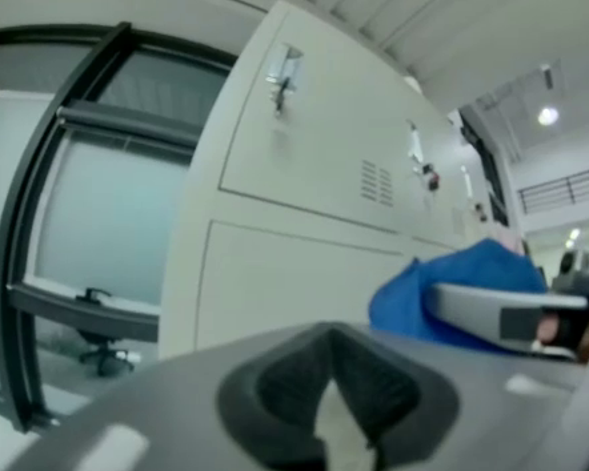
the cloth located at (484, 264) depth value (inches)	3.8
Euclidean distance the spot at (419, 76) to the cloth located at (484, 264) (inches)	78.2
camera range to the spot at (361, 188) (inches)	10.4
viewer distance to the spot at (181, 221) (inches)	6.8
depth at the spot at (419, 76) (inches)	47.4
